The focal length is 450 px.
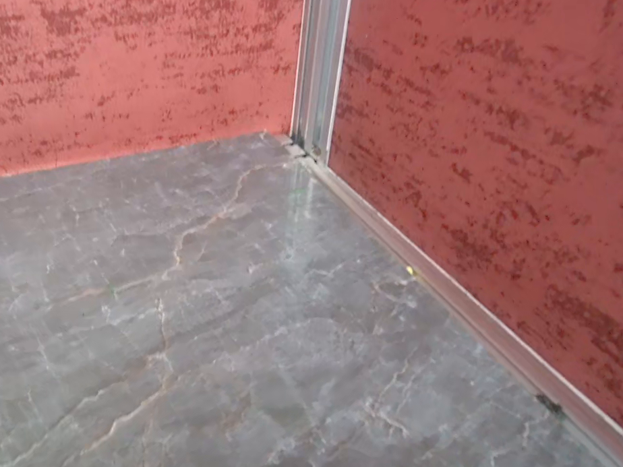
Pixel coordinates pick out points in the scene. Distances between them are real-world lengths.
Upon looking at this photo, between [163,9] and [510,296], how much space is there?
0.36 metres

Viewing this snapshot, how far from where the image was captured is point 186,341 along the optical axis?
0.25m

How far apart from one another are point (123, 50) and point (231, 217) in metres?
0.19

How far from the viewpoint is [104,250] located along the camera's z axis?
30.5 cm

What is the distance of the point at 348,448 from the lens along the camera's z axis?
0.22m

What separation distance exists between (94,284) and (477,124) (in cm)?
28.9

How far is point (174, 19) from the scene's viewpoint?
16.56 inches

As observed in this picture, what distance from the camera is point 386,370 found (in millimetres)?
258

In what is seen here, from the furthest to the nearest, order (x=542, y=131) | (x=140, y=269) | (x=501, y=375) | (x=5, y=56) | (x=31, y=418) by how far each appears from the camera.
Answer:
1. (x=5, y=56)
2. (x=542, y=131)
3. (x=140, y=269)
4. (x=501, y=375)
5. (x=31, y=418)

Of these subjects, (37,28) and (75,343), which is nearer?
(75,343)

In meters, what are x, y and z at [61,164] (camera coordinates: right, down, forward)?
(-0.254, -0.068, 0.423)

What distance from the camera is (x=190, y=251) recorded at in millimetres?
317

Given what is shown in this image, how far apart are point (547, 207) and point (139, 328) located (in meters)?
0.26

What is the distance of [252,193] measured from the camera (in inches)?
15.39

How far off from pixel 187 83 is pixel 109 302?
0.867 ft

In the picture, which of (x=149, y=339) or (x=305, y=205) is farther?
(x=305, y=205)

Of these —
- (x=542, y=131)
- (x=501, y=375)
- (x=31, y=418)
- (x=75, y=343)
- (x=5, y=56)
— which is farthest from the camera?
(x=5, y=56)

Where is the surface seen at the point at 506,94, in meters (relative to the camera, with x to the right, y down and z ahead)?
(0.119, -0.083, 0.349)

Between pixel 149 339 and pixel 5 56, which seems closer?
pixel 149 339

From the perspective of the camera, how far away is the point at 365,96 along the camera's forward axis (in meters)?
0.48

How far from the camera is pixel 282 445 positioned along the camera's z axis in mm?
212

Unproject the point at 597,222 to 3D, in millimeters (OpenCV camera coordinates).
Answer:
(154, -3, 313)

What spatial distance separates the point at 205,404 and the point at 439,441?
0.365 ft
